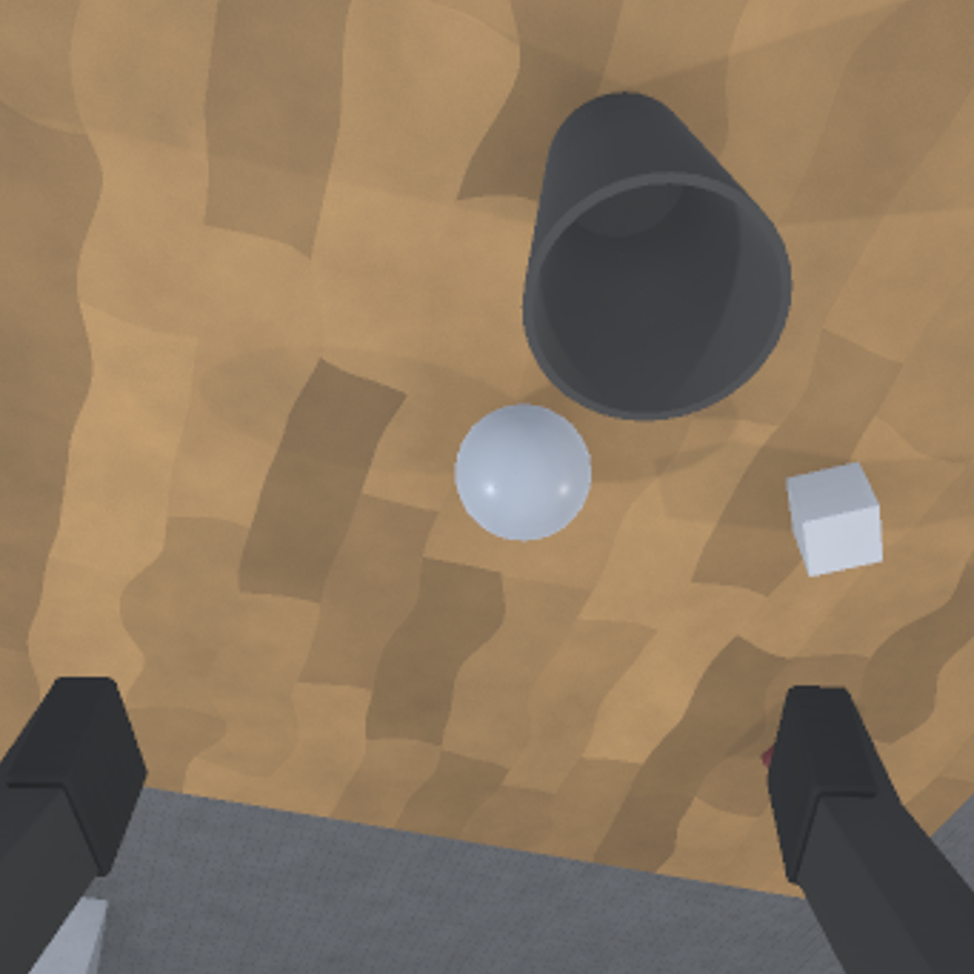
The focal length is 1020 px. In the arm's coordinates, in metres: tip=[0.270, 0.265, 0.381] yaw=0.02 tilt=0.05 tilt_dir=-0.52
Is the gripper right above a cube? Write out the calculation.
Cube: at (835, 518)
Going straight down, the gripper lands at: (475, 72)
Offset right in the image ≈ 0.151 m
Offset up in the image ≈ -0.173 m
Image right, in the arm's axes = (cos(yaw), sin(yaw)) = (cos(0.02), sin(0.02)) = (1.000, 0.020)
Image up, in the arm's axes = (-sin(yaw), cos(yaw)) = (-0.020, 1.000)
Move = offset right × image right + offset up × image up = 0.151 × (1.000, 0.020) + (-0.173) × (-0.020, 1.000) = (0.154, -0.170) m
New position = tip + move = (0.270, 0.265) + (0.154, -0.170) = (0.424, 0.095) m
Length of the move = √(0.154² + (-0.170)²) = 0.229 m
Lined up (within 0.02 m)? 0.229 ≥ 0.02, so no
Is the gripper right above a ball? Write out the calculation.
Ball: at (524, 472)
Going straight down, the gripper lands at: (475, 72)
Offset right in the image ≈ 0.014 m
Offset up in the image ≈ -0.132 m
Image right, in the arm's axes = (cos(yaw), sin(yaw)) = (cos(0.02), sin(0.02)) = (1.000, 0.020)
Image up, in the arm's axes = (-sin(yaw), cos(yaw)) = (-0.020, 1.000)
Move = offset right × image right + offset up × image up = 0.014 × (1.000, 0.020) + (-0.132) × (-0.020, 1.000) = (0.017, -0.132) m
New position = tip + move = (0.270, 0.265) + (0.017, -0.132) = (0.287, 0.133) m
Length of the move = √(0.017² + (-0.132)²) = 0.133 m
Lined up (within 0.02 m)? 0.133 ≥ 0.02, so no
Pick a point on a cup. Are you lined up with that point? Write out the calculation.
Cup: at (649, 267)
Going straight down, the gripper lands at: (475, 72)
Offset right in the image ≈ 0.061 m
Offset up in the image ≈ -0.058 m
Image right, in the arm's axes = (cos(yaw), sin(yaw)) = (cos(0.02), sin(0.02)) = (1.000, 0.020)
Image up, in the arm's axes = (-sin(yaw), cos(yaw)) = (-0.020, 1.000)
Move = offset right × image right + offset up × image up = 0.061 × (1.000, 0.020) + (-0.058) × (-0.020, 1.000) = (0.062, -0.057) m
New position = tip + move = (0.270, 0.265) + (0.062, -0.057) = (0.332, 0.208) m
Length of the move = √(0.062² + (-0.057)²) = 0.084 m
Lined up (within 0.02 m)? 0.084 ≥ 0.02, so no
